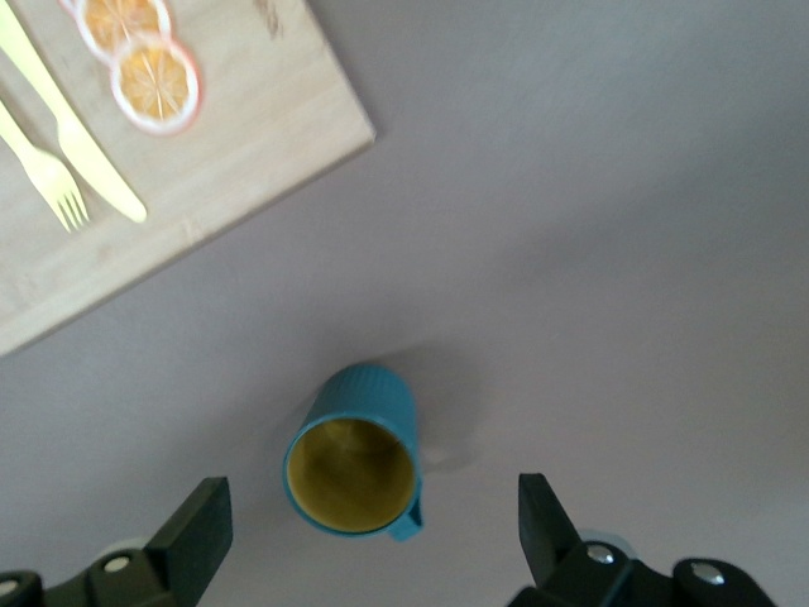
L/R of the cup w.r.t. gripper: Left
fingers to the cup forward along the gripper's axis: 182 mm
